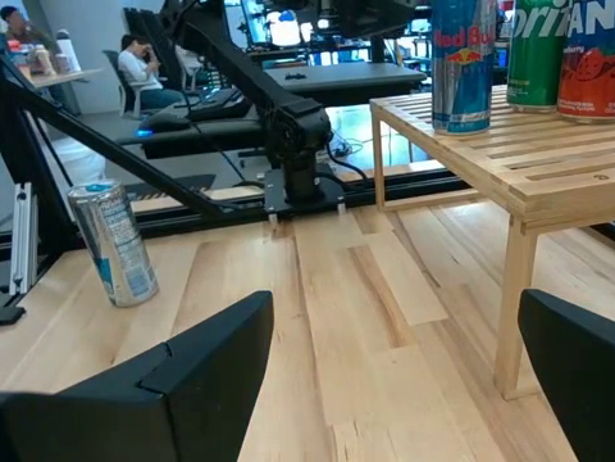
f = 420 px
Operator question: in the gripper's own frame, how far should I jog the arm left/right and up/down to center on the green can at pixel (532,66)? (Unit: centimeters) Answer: Right: 15.8 centimeters; up: 6.7 centimeters
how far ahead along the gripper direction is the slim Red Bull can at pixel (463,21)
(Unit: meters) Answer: About 0.267 meters
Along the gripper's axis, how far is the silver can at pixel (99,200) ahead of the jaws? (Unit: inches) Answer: About 11.7 inches
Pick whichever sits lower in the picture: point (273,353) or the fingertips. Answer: Point (273,353)
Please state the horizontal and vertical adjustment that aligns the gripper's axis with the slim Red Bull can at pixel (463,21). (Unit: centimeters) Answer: Right: 7.0 centimeters; up: 9.8 centimeters
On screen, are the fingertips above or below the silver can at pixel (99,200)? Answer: Below
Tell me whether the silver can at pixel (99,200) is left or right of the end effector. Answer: Left
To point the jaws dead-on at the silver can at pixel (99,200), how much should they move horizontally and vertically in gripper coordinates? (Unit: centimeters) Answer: Left: 27.0 centimeters; down: 5.8 centimeters
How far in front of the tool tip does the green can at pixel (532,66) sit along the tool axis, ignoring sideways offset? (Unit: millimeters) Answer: About 343 millimeters
